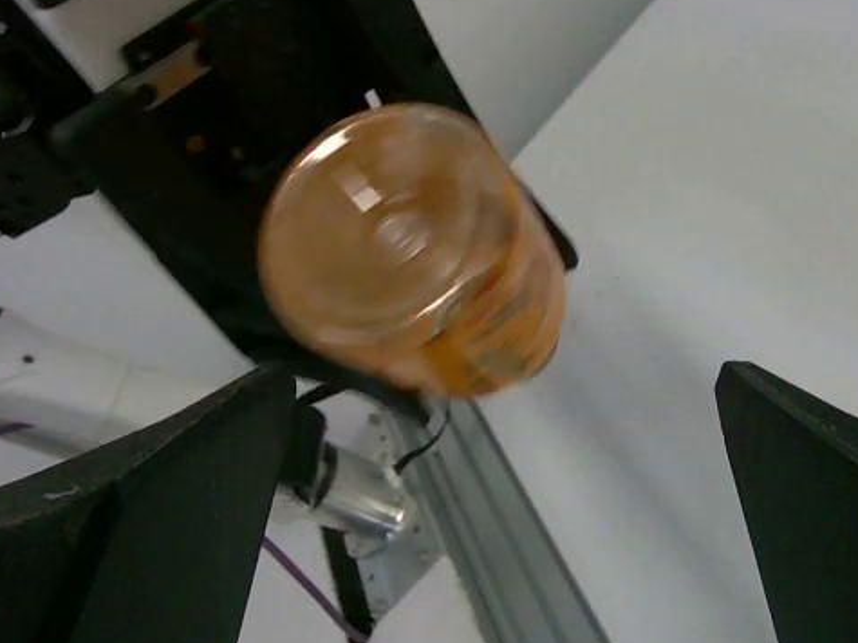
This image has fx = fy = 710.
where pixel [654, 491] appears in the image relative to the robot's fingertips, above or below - Below.
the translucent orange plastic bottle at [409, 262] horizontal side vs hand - Left.
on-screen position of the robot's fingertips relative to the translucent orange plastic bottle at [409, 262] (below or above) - Below.
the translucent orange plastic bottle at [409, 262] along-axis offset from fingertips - 34 millimetres.
